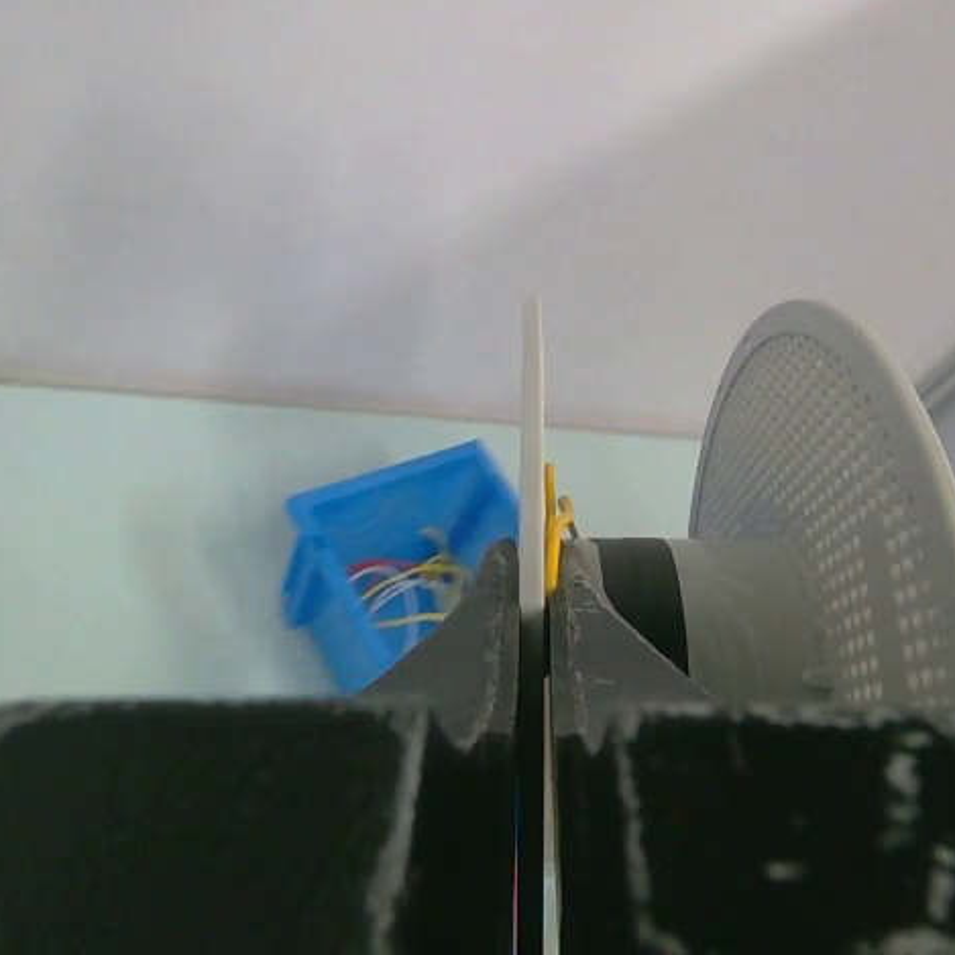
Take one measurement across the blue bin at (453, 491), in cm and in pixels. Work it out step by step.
Actual size ~ 17.9 cm
Edges: (290, 622), (493, 462)
Size in pixels = sqrt((493 - 290)**2 + (622 - 462)**2) = 258 px
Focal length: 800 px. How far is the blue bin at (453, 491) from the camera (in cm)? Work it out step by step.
Distance = focal length * actual size / size in pixels = 800 * 17.9 / 258 = 55.5 cm
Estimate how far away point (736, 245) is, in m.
0.655
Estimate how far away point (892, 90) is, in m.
0.564
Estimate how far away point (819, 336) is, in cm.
17.3
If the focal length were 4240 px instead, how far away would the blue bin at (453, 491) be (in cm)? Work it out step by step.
Distance = focal length * actual size / size in pixels = 4240 * 17.9 / 258 = 294.2 cm
